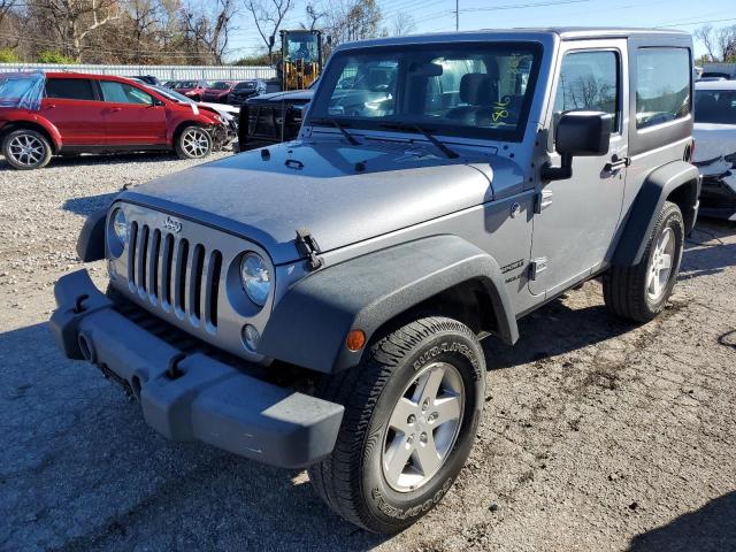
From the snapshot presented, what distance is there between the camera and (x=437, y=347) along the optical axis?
2496mm

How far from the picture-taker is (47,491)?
2.92 meters

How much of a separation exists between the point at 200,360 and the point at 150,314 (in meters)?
0.73

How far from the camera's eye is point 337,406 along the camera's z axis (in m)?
2.15

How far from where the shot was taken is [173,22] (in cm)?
5894

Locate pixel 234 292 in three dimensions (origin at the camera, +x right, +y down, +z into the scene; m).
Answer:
(-0.52, 0.06, 2.43)

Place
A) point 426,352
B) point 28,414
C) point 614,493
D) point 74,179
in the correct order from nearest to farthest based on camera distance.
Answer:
1. point 426,352
2. point 614,493
3. point 28,414
4. point 74,179

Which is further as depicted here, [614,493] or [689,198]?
[689,198]

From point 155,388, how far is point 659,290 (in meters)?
3.98

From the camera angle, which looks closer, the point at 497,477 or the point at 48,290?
the point at 497,477

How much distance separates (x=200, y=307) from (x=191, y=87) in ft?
102

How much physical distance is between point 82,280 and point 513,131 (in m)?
2.33

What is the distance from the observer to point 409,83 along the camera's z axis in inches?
147

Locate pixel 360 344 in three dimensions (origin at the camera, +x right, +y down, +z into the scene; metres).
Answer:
(-0.03, 0.24, 2.16)

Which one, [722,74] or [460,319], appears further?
[722,74]

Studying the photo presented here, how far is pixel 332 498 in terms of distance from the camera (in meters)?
2.41

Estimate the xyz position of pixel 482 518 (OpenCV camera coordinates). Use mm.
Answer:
(504, 1065, 2762)

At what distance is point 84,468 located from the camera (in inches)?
121

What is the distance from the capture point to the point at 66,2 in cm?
4966

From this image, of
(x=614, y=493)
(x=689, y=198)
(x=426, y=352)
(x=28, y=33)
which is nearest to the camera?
(x=426, y=352)

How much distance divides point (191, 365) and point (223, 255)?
433mm

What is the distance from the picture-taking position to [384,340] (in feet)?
7.76

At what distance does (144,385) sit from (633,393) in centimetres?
286
